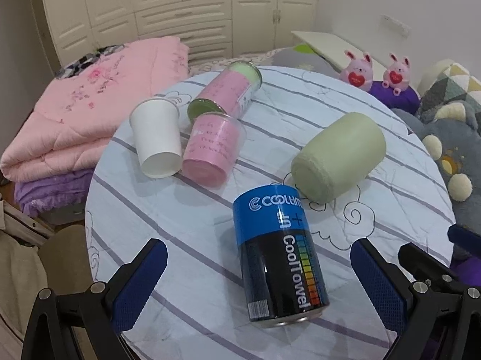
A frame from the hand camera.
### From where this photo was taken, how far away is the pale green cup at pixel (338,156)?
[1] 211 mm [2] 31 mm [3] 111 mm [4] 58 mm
[1] 211 mm

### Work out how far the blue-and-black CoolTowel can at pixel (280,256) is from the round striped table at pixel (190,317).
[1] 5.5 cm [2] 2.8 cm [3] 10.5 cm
[3] 10.5 cm

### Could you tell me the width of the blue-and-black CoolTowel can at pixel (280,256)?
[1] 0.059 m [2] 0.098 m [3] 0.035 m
[1] 0.059 m

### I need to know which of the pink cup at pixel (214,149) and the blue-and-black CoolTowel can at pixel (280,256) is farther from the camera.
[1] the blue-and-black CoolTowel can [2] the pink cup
[2] the pink cup

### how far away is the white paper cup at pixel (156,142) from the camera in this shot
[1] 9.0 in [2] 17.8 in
[1] 9.0 in

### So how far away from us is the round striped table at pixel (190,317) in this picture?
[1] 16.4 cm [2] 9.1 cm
[1] 16.4 cm

